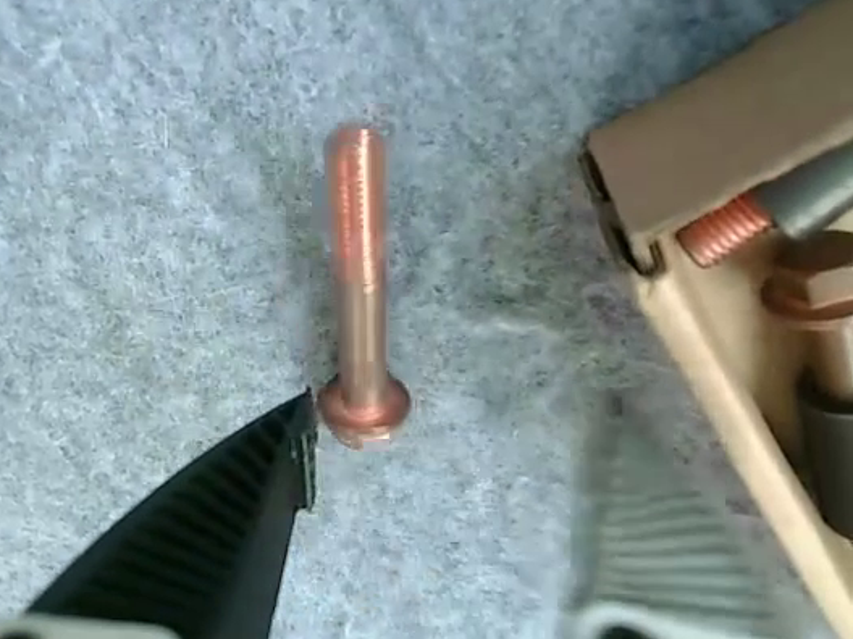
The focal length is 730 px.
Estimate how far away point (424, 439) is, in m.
0.173
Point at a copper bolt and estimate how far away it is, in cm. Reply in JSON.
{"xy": [357, 268], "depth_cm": 14.2}
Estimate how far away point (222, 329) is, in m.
0.168
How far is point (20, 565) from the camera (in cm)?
21.8
